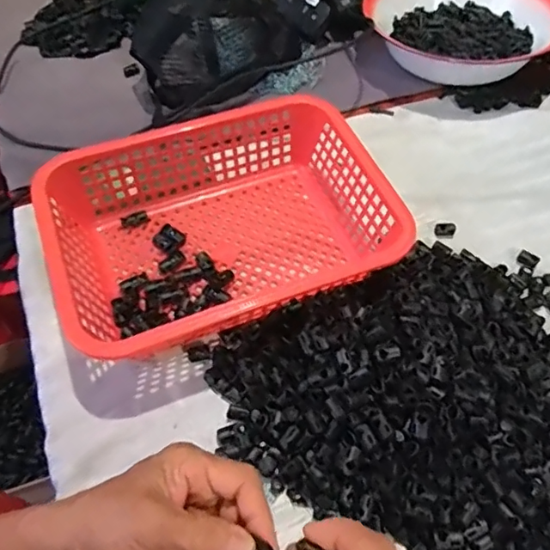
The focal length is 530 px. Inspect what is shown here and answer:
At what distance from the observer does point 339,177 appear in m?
0.533

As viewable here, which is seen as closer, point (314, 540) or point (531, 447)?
point (314, 540)

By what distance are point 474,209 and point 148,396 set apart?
0.389 meters

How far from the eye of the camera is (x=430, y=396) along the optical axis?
1.306 feet

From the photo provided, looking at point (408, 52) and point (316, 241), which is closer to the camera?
point (316, 241)

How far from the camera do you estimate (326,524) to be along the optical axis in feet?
0.923

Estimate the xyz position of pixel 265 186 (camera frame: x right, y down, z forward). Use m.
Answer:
(-0.010, -0.096, 0.574)

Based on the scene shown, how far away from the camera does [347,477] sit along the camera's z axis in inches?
15.33

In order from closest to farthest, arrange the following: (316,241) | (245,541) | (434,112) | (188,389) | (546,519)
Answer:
(245,541) → (546,519) → (188,389) → (316,241) → (434,112)

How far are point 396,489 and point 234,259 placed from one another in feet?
0.840

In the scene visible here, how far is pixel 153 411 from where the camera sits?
440mm

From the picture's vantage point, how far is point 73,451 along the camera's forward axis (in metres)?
0.417

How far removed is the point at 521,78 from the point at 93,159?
0.545 metres

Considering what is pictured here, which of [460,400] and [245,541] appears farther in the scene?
[460,400]

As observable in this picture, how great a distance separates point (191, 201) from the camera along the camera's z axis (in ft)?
1.831

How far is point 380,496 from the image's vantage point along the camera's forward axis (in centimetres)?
37.9

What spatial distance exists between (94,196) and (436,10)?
1.799 ft

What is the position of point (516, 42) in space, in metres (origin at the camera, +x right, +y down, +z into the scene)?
(0.315, -0.303, 0.686)

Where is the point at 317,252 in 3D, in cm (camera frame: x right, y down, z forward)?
(4.2, -2.3, 52.1)

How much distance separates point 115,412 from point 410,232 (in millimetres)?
292

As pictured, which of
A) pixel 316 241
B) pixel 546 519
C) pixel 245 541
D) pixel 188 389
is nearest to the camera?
pixel 245 541

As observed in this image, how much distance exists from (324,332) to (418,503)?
0.144 metres

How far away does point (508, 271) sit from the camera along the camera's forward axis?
1.700ft
